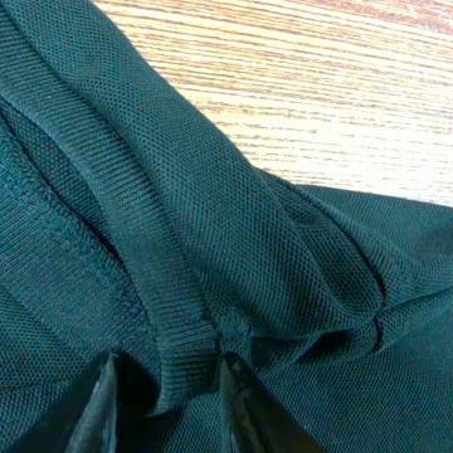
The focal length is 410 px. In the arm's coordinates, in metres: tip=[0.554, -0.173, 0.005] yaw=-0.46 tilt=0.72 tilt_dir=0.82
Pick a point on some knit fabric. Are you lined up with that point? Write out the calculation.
Knit fabric: pixel (29, 222)
Where the gripper would land if lowered straight down: (167, 371)
Offset right in the image ≈ -0.033 m
Offset up in the image ≈ 0.033 m
Image right, in the arm's axes = (cos(yaw), sin(yaw)) = (cos(-0.46), sin(-0.46)) = (0.896, -0.444)
Image up, in the arm's axes = (-sin(yaw), cos(yaw)) = (0.444, 0.896)
Move = offset right * image right + offset up * image up = -0.033 * (0.896, -0.444) + 0.033 * (0.444, 0.896) = (-0.015, 0.044) m
Goal = tip + move = (0.554, -0.173) + (-0.015, 0.044) = (0.539, -0.129) m
Distance to move = sqrt((-0.015)^2 + 0.044^2) = 0.046 m
Lined up (within 0.02 m)? 0.046 >= 0.02, so no
